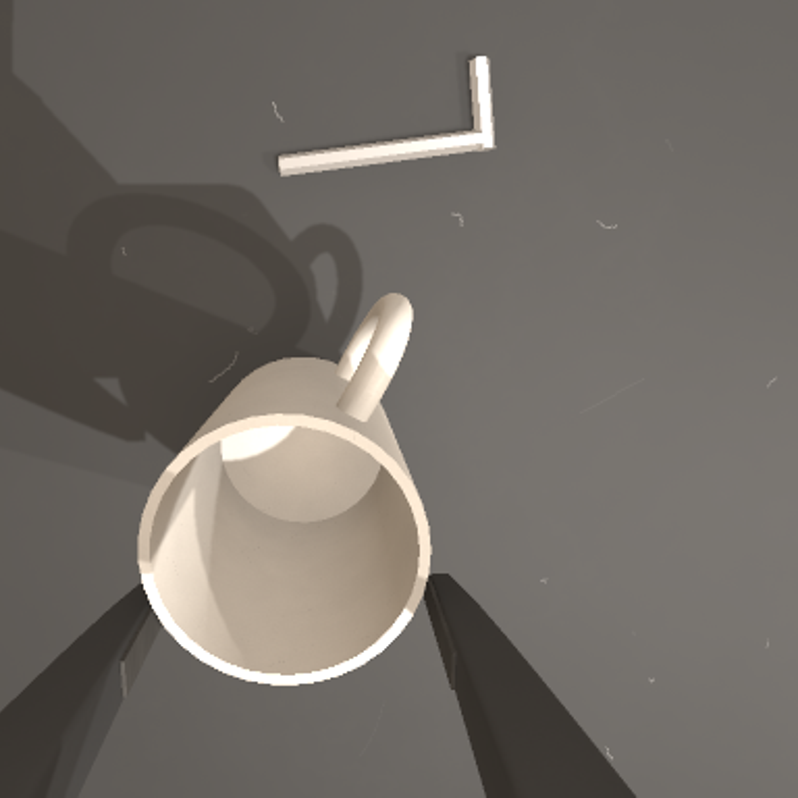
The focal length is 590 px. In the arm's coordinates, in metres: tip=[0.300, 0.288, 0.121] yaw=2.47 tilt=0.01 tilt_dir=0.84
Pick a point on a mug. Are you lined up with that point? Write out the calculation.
Mug: at (291, 518)
Spot straight below the gripper: (308, 488)
Offset right in the picture ≈ -0.007 m
Offset up in the picture ≈ -0.014 m
Picture right, in the arm's axes = (cos(yaw), sin(yaw)) = (cos(2.47), sin(2.47)) = (-0.783, 0.622)
Picture up, in the arm's axes = (-sin(yaw), cos(yaw)) = (-0.622, -0.783)
Move = offset right · picture right + offset up · picture up = -0.007 · (-0.783, 0.622) + (-0.014) · (-0.622, -0.783) = (0.014, 0.007) m
Goal = tip + move = (0.300, 0.288) + (0.014, 0.007) = (0.314, 0.295) m
Length of the move = √(0.014² + 0.007²) = 0.016 m
Lined up (within 0.02 m)? 0.016 < 0.02, so yes
